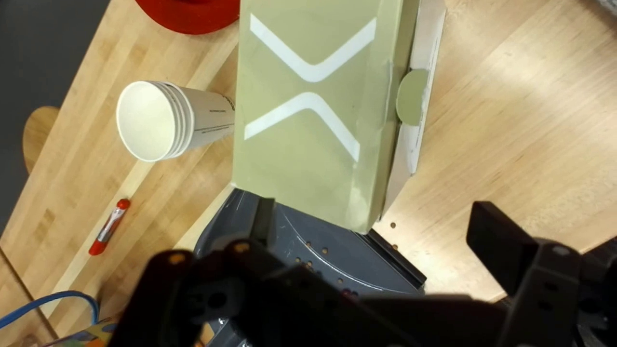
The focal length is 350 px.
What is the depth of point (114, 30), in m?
0.503
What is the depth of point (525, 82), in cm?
30.4
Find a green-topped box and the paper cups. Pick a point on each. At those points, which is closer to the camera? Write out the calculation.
Green-topped box: pixel (315, 111), depth: about 21.6 cm
Paper cups: pixel (183, 121), depth: about 34.3 cm
Compare the depths: 21.6 < 34.3
Closer: green-topped box
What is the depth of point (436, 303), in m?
0.093
